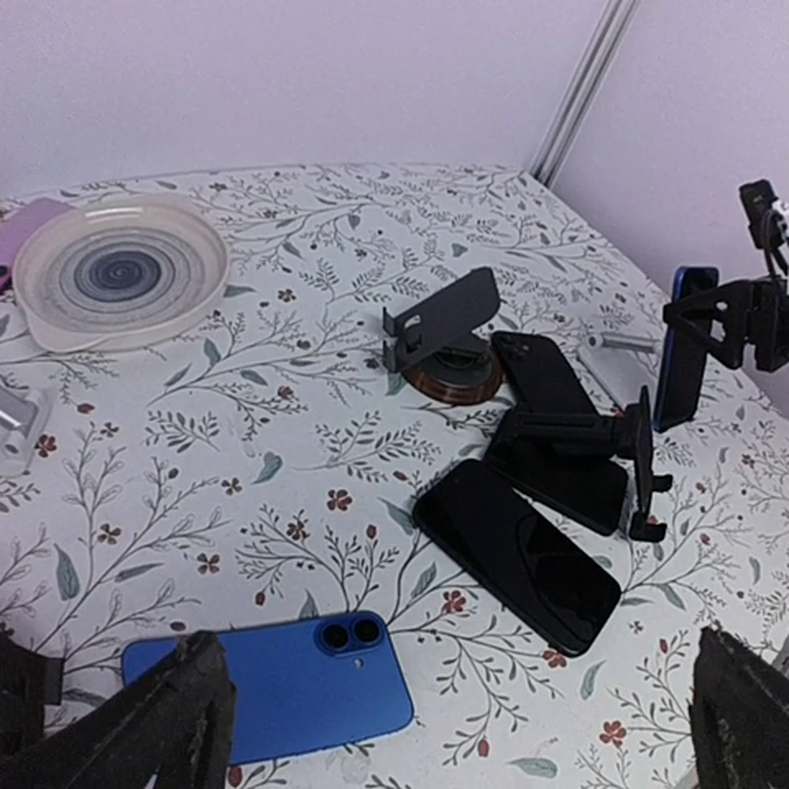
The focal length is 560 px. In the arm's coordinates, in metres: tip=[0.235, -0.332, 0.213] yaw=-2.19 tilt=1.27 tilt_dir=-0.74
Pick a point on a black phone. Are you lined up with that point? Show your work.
Black phone: at (474, 516)
Going straight down, the gripper lands at: (314, 770)
Error right in the image ≈ 0.082 m
Error up in the image ≈ 0.169 m
Image right, in the arm's axes = (cos(yaw), sin(yaw)) = (cos(-2.19), sin(-2.19)) = (-0.580, -0.814)
Image up, in the arm's axes = (-sin(yaw), cos(yaw)) = (0.814, -0.580)
Move = error right · image right + error up · image up = 0.082 · (-0.580, -0.814) + 0.169 · (0.814, -0.580) = (0.090, -0.165) m
New position = tip + move = (0.235, -0.332) + (0.090, -0.165) = (0.325, -0.497) m
Length of the move = √(0.090² + (-0.165)²) = 0.188 m
Lined up (within 0.02 m)? 0.188 ≥ 0.02, so no
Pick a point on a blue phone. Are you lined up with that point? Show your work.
Blue phone: at (321, 682)
Going straight down, the gripper lands at: (314, 770)
Error right in the image ≈ -0.002 m
Error up in the image ≈ 0.046 m
Image right, in the arm's axes = (cos(yaw), sin(yaw)) = (cos(-2.19), sin(-2.19)) = (-0.580, -0.814)
Image up, in the arm's axes = (-sin(yaw), cos(yaw)) = (0.814, -0.580)
Move = error right · image right + error up · image up = -0.002 · (-0.580, -0.814) + 0.046 · (0.814, -0.580) = (0.039, -0.025) m
New position = tip + move = (0.235, -0.332) + (0.039, -0.025) = (0.274, -0.357) m
Length of the move = √(0.039² + (-0.025)²) = 0.046 m
Lined up (within 0.02 m)? 0.046 ≥ 0.02, so no
